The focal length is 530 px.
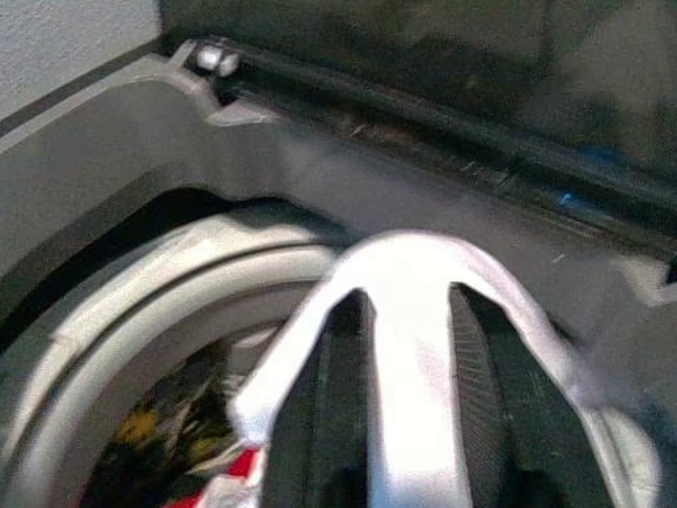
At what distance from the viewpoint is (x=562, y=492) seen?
0.208 ft

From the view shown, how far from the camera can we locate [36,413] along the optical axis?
0.36 metres

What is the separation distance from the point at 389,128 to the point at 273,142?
8.1 centimetres

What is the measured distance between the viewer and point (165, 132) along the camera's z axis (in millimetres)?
359

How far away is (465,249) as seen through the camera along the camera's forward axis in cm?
13.6

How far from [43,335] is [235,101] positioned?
20.4 cm

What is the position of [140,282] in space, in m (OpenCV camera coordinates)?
(-0.148, 0.021, 0.403)

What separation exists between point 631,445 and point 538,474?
28.4cm

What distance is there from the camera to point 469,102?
285mm

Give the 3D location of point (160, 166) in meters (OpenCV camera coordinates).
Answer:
(-0.125, -0.062, 0.374)

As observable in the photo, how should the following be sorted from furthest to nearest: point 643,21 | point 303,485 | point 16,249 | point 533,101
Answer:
1. point 16,249
2. point 533,101
3. point 643,21
4. point 303,485

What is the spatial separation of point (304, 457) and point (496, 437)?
0.088 feet

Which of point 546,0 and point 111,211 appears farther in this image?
point 111,211

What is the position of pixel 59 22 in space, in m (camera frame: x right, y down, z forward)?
(-0.166, -0.137, 0.313)

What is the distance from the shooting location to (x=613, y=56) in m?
0.23

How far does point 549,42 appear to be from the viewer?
24.6 cm

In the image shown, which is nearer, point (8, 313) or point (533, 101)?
point (533, 101)

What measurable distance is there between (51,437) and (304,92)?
0.928ft

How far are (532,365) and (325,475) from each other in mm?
35

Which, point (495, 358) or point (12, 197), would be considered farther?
point (12, 197)

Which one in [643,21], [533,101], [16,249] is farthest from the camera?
[16,249]

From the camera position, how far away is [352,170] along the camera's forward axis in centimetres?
32.0

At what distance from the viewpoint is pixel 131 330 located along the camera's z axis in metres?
0.40
